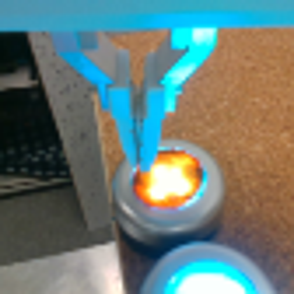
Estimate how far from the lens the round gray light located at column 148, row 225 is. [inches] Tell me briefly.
7.9 in, roughly.

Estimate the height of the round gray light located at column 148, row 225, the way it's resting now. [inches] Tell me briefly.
I'd say 1.5 in.

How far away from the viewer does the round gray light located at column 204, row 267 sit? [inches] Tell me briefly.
6.9 in or so.

